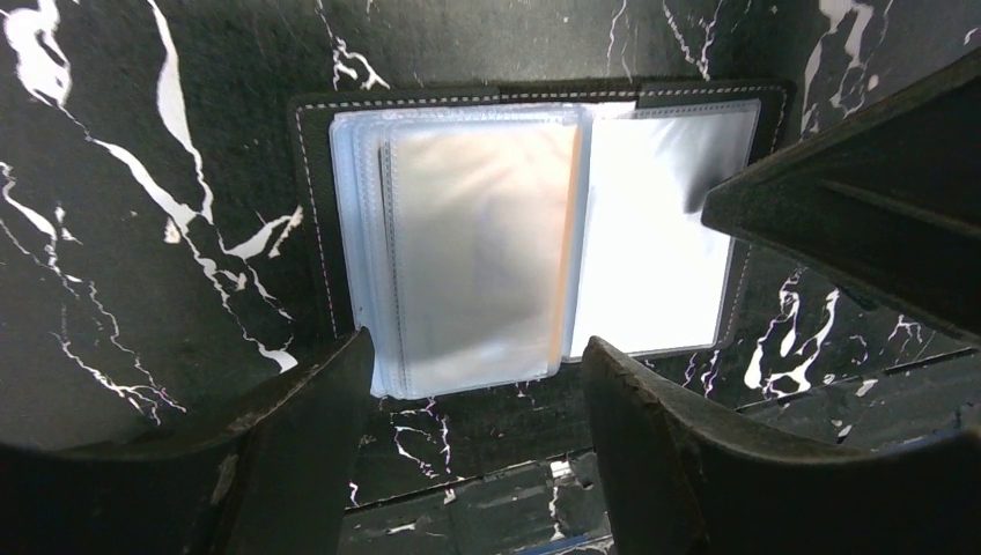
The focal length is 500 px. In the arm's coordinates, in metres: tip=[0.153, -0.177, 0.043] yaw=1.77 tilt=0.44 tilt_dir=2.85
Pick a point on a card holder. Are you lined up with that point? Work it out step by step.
Card holder: at (513, 239)
Spot straight below the gripper: (462, 312)
Error right in the image ≈ 0.017 m
Error up in the image ≈ 0.023 m
Image right, in the arm's axes = (cos(yaw), sin(yaw)) = (cos(1.77), sin(1.77)) = (-0.198, 0.980)
Image up, in the arm's axes = (-sin(yaw), cos(yaw)) = (-0.980, -0.198)
Move = error right × image right + error up × image up = 0.017 × (-0.198, 0.980) + 0.023 × (-0.980, -0.198) = (-0.026, 0.012) m
New position = tip + move = (0.153, -0.177) + (-0.026, 0.012) = (0.127, -0.165) m
Length of the move = √((-0.026)² + 0.012²) = 0.029 m
Lined up (within 0.02 m)? 0.029 ≥ 0.02, so no
